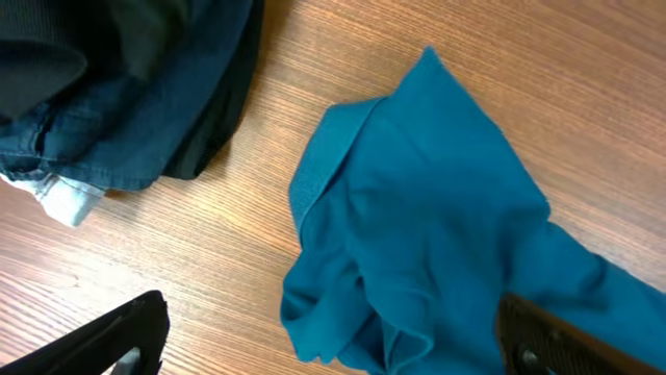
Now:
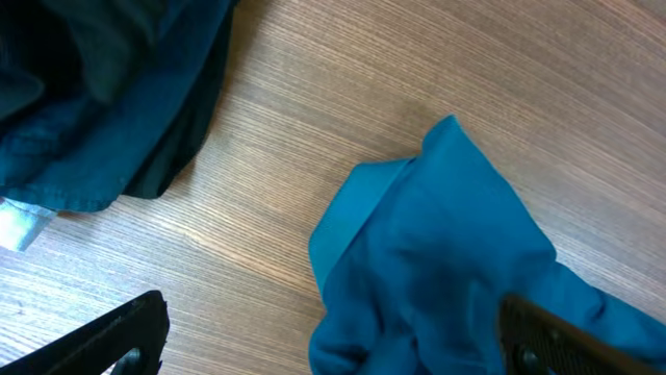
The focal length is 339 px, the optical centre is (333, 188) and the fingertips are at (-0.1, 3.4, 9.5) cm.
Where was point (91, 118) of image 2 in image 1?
[132, 97]
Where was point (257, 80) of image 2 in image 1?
[290, 61]
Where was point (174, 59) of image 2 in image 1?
[209, 38]
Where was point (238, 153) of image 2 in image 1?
[272, 135]
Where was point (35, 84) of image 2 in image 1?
[80, 62]
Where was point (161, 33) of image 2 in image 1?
[196, 11]
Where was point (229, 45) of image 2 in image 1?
[262, 25]
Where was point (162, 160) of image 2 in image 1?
[199, 141]
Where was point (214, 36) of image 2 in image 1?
[248, 15]
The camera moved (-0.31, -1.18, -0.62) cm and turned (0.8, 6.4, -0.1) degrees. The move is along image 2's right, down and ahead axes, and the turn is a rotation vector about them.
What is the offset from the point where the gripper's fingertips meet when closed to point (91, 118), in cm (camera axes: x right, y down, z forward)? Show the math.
Same point in image 1: (132, 97)
Lens distortion: small
With the camera's turn undone = (132, 97) rotated by (-0.8, -6.4, 0.1) degrees = (78, 95)
Disparity in y = 95 − 118 = -23 px
Pixels from centre = 95 − 188 = -93 px
Depth = (focal length × move down − pixels from centre × move ahead) ÷ disparity = (339 × (-1.18) − (-93) × (-0.62)) ÷ (-23) = (-400.02 − 57.66) ÷ (-23) = -457.68 ÷ (-23) = 19.9 cm
Right of the camera ≈ -14.5 cm
Down from the camera ≈ -4.2 cm
From the fingertips = (right, down, depth) − fingertips = (-14.5, -4.2, 19.9) − (-0.1, 3.4, 9.5) = (-14.4, -7.6, 10.4) cm
If I closed now, would that point be between the fingertips? no
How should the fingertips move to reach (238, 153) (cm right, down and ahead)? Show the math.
Same point in image 1: (272, 135)
Lens distortion: small
With the camera's turn undone = (272, 135) rotated by (-0.8, -6.4, 0.1) degrees = (232, 138)
Disparity in y = 138 − 153 = -15 px
Pixels from centre = 138 − 188 = -50 px
Depth = (focal length × move down − pixels from centre × move ahead) ÷ disparity = (339 × (-1.18) − (-50) × (-0.62)) ÷ (-15) = (-400.02 − 31) ÷ (-15) = -431.02 ÷ (-15) = 28.7 cm
Right of the camera = (x − centre x) × depth ÷ focal length = (238 − 333) × 28.7 ÷ 339 = -8.0 cm
Down from the camera = (y − centre y) × depth ÷ focal length = (153 − 188) × 28.7 ÷ 339 = -3.0 cm
From the fingertips = (right, down, depth) − fingertips = (-8.0, -3.0, 28.7) − (-0.1, 3.4, 9.5) = (-7.9, -6.4, 19.2) cm
If I closed now, would that point be between the fingertips? no
